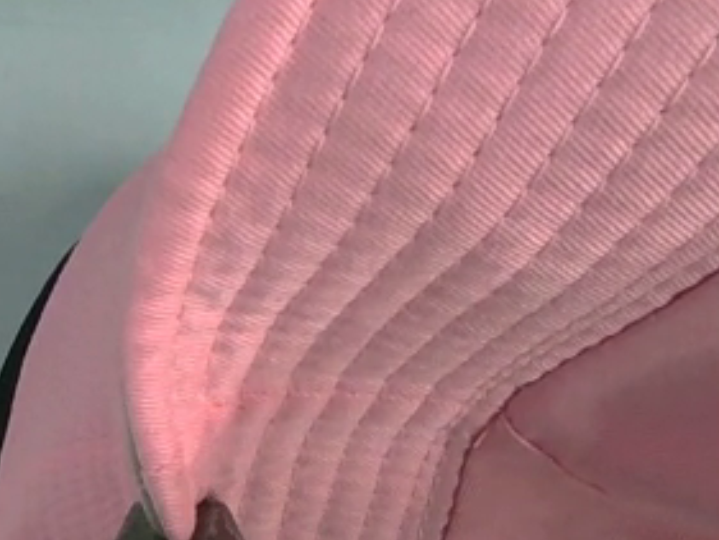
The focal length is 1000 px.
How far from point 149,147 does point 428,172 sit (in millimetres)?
267

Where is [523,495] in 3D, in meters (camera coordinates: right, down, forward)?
(0.039, 0.054, 0.247)

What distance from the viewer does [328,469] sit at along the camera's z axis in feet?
0.697

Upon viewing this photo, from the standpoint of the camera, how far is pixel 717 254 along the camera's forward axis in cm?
22.2

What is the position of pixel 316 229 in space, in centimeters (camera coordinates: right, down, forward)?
(-0.8, -0.7, 17.2)

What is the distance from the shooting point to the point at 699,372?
23.5cm

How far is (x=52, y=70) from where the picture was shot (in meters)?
0.402

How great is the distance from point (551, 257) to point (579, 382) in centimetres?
4.9

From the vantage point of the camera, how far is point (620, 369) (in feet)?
0.784

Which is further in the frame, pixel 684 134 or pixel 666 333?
pixel 666 333

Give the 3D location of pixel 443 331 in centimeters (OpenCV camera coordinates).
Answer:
(1.7, 1.3, 21.0)

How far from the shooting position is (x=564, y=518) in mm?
246

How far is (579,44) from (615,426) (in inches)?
3.90

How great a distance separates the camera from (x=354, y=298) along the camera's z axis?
0.622 ft

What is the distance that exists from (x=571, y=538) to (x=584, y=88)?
0.113 meters

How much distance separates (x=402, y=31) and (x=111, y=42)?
0.295 m

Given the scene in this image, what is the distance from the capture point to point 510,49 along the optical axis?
17.6 cm

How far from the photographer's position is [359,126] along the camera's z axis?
16.6cm

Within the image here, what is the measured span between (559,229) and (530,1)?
1.78 inches
